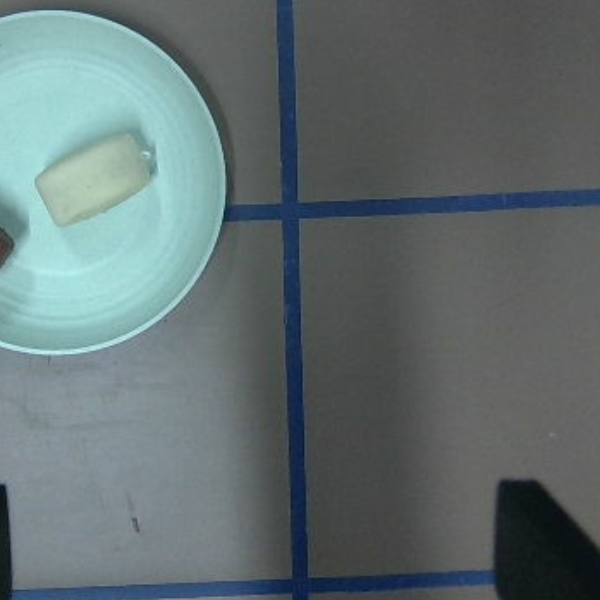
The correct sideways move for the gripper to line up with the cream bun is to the left.
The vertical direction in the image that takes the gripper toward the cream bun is up.
